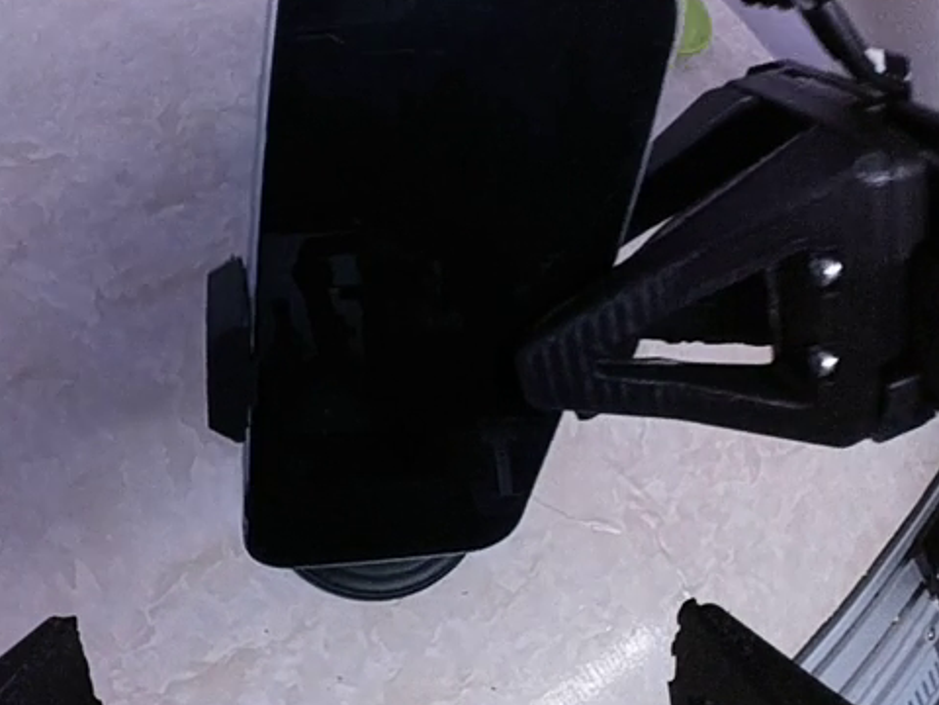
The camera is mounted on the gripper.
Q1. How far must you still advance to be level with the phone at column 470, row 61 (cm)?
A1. Roughly 5 centimeters.

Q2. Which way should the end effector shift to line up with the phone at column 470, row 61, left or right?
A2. Should be right.

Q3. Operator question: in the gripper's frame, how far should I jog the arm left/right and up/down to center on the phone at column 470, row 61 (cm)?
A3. The gripper should go 1 centimeter right and 8 centimeters up.

